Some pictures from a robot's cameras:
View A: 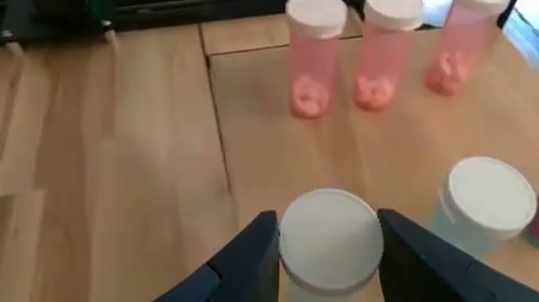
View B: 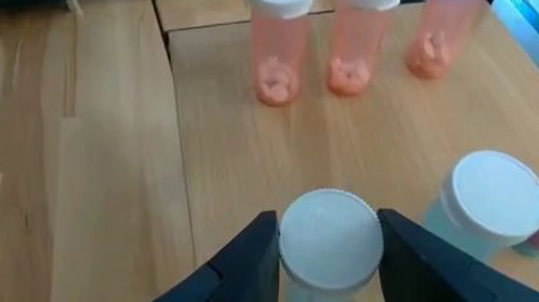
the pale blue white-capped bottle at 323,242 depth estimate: 97 millimetres.
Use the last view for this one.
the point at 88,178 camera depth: 344 millimetres.
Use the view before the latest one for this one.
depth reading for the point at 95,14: 484 millimetres.
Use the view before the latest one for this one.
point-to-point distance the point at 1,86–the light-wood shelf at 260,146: 379 millimetres.
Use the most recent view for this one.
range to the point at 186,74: 211 millimetres.
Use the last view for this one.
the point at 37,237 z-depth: 315 millimetres.
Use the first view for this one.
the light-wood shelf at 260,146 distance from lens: 209 millimetres.
